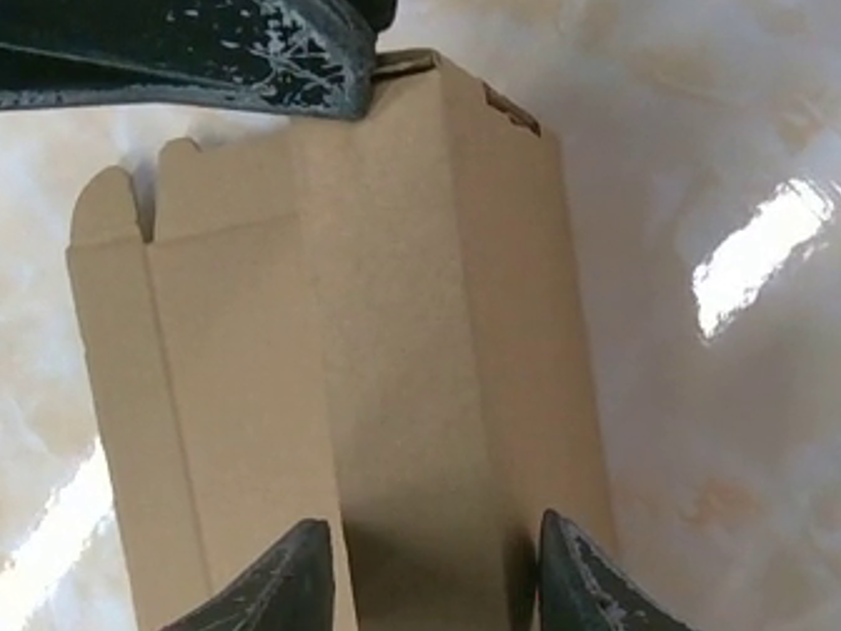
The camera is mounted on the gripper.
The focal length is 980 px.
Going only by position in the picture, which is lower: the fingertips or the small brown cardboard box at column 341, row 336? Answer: the fingertips
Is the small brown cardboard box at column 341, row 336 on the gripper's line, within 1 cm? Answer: no
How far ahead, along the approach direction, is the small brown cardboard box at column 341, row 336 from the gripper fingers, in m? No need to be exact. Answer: 0.02
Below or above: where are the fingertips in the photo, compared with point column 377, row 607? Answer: above
